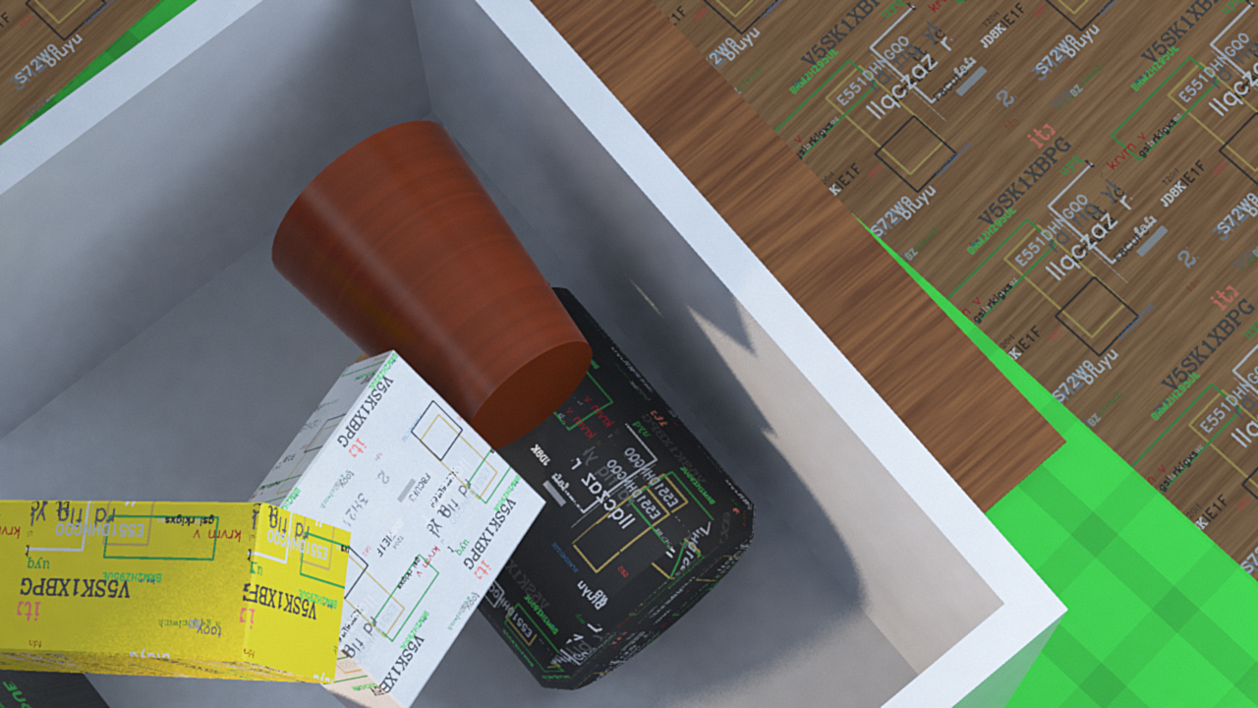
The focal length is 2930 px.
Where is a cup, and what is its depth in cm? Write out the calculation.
Position in the image: (433, 279)
Edge pixels: (328, 166), (563, 402)
Apparent size = √((563 - 328)² + (402 - 166)²) = 333 px
Real size ≈ 10.1 cm
Distance from the camera = focal length × real size / apparent size = 2930 × 10.1 / 333 = 88.9 cm
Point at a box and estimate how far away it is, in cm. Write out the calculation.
Position in the image: (401, 522)
Edge pixels: (278, 461), (476, 607)
Apparent size = √((476 - 278)² + (607 - 461)²) = 246 px
Real size ≈ 7.1 cm
Distance from the camera = focal length × real size / apparent size = 2930 × 7.1 / 246 = 84.6 cm
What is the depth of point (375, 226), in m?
0.868
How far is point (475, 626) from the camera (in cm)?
98.2
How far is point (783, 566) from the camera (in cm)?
98.7
